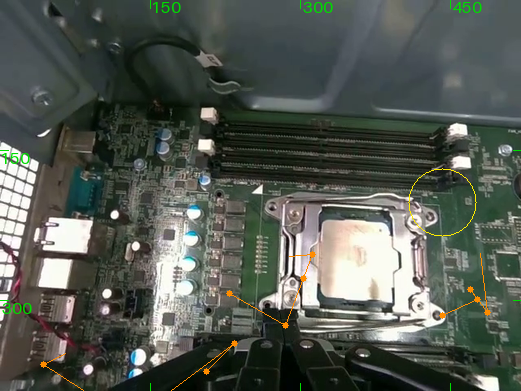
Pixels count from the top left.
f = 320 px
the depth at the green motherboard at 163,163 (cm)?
20
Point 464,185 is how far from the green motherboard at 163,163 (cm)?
18
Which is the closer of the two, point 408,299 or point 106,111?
point 408,299
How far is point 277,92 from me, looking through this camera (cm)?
20
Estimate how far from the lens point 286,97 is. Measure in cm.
20
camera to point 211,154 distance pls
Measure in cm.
19
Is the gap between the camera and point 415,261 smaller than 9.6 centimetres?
Nope.
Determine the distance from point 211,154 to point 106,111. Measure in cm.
8
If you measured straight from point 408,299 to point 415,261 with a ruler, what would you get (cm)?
2
